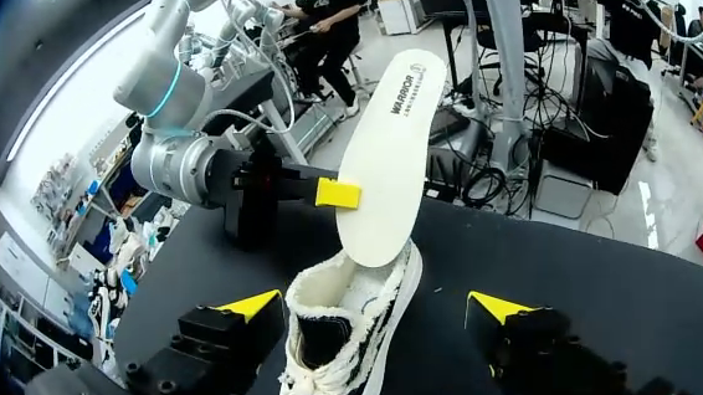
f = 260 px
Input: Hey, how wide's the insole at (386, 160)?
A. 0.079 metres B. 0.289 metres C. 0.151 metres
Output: A.
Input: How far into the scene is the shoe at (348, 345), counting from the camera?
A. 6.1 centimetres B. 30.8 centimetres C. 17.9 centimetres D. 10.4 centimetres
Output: C.
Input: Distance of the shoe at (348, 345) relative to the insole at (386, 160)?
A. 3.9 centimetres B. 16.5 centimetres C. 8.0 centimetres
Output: B.
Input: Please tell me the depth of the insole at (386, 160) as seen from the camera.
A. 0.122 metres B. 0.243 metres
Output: B.
